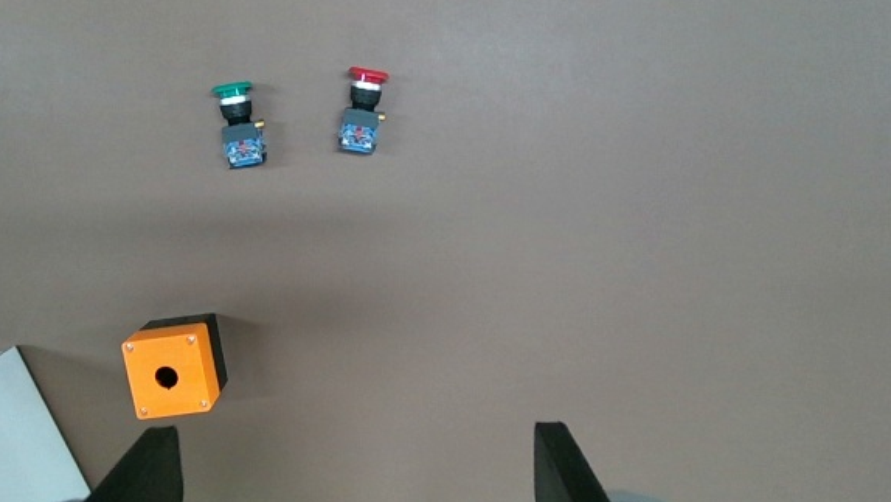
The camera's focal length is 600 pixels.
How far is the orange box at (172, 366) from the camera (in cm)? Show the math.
Actual span ≈ 8.9 cm
Edges: (128, 373), (224, 360)
Apparent span = √((224 - 128)² + (373 - 360)²) = 97 px
Distance = focal length · actual span / apparent span = 600 · 8.9 / 97 = 55.1 cm
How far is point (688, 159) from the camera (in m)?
0.60
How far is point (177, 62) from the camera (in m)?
0.58
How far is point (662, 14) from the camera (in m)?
0.58
